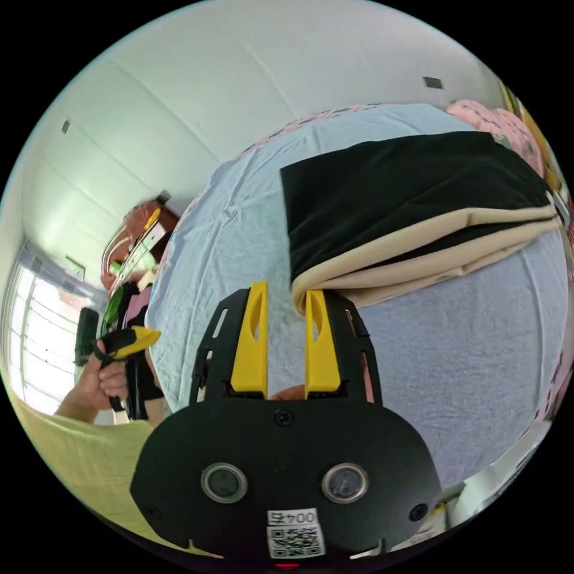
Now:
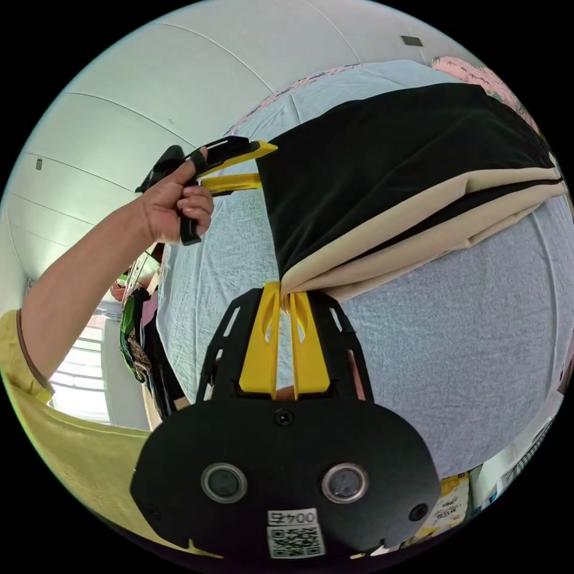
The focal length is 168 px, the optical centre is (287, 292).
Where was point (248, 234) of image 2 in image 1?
[261, 245]
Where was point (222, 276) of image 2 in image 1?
[227, 280]
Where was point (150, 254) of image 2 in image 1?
[149, 250]
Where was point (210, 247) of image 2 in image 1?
[218, 252]
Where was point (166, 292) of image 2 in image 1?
[162, 289]
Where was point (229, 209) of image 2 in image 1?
[243, 220]
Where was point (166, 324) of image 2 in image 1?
[156, 320]
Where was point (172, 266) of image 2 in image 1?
[173, 264]
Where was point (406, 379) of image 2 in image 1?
[405, 390]
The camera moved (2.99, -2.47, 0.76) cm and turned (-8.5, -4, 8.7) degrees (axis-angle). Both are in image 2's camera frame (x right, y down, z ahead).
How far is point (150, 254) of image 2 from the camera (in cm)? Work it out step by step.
Match in image 1: (149, 250)
Lens distortion: too large to triangulate
Depth ≈ 140.1 cm
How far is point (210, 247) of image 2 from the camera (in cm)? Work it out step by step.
Match in image 1: (218, 252)
Lens distortion: too large to triangulate
Depth ≈ 40.1 cm
